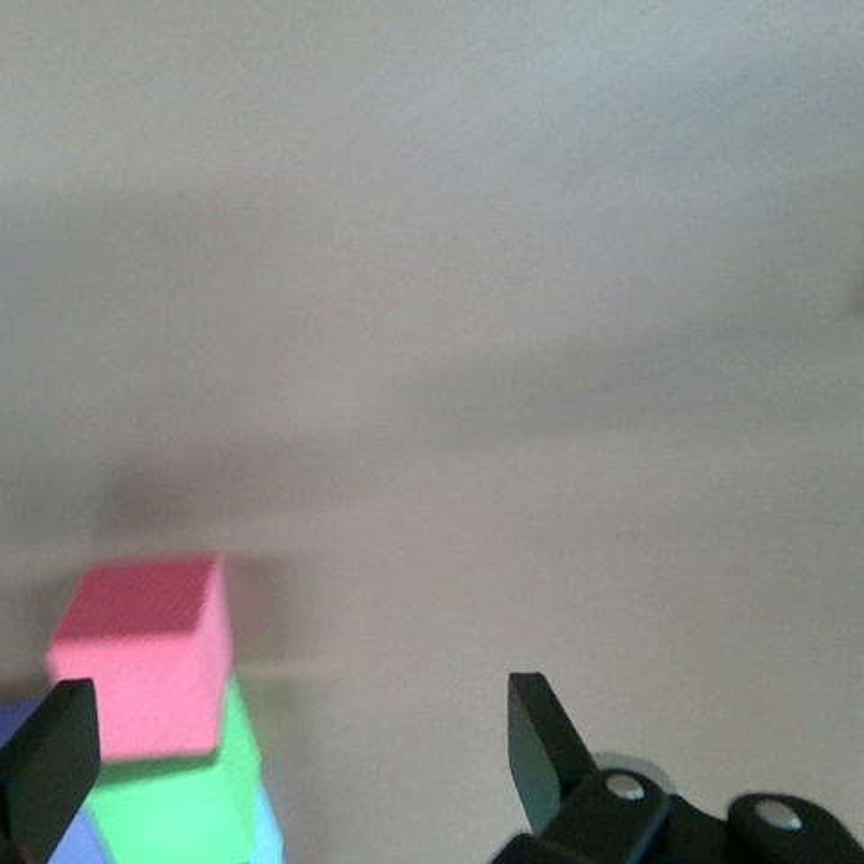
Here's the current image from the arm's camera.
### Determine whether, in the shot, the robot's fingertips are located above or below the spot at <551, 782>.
Above

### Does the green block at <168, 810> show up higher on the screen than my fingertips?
No

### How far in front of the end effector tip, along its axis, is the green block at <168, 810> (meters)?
Approx. 0.121 m

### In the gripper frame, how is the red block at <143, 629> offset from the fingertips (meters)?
0.069 m left / 0.028 m down / 0.104 m forward

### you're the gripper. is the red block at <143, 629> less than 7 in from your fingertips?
Yes

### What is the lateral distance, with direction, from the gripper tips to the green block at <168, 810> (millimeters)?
66 mm left

